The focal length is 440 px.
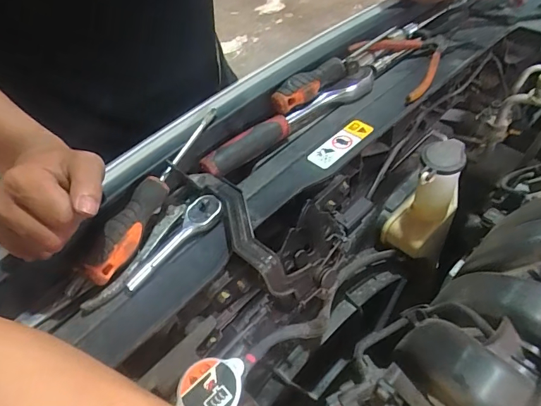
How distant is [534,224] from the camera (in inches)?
16.94

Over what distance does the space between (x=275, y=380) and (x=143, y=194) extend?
0.22 meters

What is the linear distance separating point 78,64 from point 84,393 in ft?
1.50

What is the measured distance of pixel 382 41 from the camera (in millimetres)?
514

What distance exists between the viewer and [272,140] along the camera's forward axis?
1.486 ft

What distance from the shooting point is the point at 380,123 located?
1.492 feet

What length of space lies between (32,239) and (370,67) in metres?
0.39

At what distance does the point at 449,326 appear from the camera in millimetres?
391

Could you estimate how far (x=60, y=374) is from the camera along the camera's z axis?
8.70 inches

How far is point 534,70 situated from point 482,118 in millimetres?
83

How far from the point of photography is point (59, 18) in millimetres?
499

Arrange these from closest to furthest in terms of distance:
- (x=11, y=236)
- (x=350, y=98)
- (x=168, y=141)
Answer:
(x=11, y=236)
(x=168, y=141)
(x=350, y=98)

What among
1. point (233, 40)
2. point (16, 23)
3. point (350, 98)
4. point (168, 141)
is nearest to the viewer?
point (168, 141)

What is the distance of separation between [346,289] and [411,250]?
0.334 ft

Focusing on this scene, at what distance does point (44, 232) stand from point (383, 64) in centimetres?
40.2

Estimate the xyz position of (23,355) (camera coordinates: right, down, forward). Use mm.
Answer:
(-123, 76, 218)

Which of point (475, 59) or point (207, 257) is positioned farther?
point (475, 59)

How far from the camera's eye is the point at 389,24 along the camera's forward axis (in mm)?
528

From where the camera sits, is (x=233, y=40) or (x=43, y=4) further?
(x=233, y=40)

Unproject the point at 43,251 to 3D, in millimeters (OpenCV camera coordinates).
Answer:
(-170, 36, 326)

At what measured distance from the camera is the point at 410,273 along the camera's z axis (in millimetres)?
587

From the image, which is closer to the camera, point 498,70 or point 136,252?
point 136,252

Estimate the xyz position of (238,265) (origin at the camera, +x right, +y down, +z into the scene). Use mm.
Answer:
(-27, 54, 376)
